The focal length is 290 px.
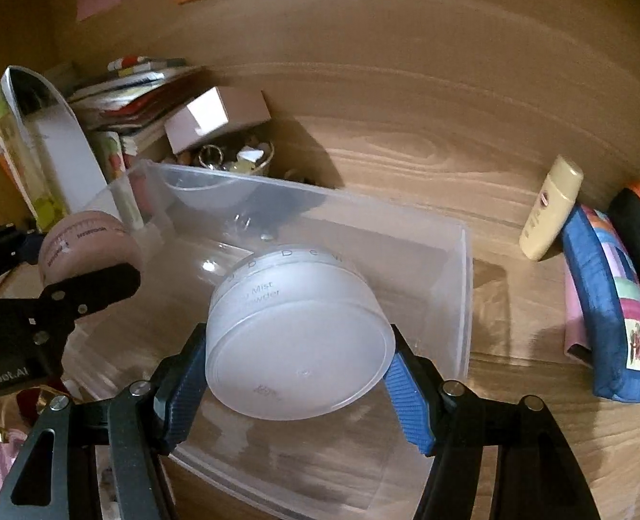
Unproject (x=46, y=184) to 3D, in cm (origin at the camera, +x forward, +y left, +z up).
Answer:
(23.4, 32.9, 9.3)

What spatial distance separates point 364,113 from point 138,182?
0.210m

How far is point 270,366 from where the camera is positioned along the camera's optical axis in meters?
0.088

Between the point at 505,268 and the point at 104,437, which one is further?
the point at 505,268

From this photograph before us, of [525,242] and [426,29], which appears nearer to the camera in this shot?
[426,29]

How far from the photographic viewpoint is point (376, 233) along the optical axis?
0.179m

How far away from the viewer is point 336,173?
0.971 feet

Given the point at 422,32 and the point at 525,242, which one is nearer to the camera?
the point at 422,32

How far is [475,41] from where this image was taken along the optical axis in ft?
0.540

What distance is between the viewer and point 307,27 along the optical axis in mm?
196

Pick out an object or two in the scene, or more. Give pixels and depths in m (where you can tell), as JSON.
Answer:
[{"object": "frosted white jar", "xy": [299, 334], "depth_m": 0.084}, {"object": "cream bottle", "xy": [550, 206]}, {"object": "blue patchwork pouch", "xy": [615, 316]}, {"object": "clear plastic bin", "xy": [451, 274]}, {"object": "pink-white box", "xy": [216, 119], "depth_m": 0.205}]

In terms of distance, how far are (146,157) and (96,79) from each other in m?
0.148

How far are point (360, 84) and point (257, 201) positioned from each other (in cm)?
14.2

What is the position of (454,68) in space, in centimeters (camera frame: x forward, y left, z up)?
(18.9, -11.6, 15.7)

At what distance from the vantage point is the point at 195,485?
0.120 m

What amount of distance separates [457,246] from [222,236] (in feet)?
0.608

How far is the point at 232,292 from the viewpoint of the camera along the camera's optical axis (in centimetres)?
9.1

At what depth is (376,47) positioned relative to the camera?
7.75 inches
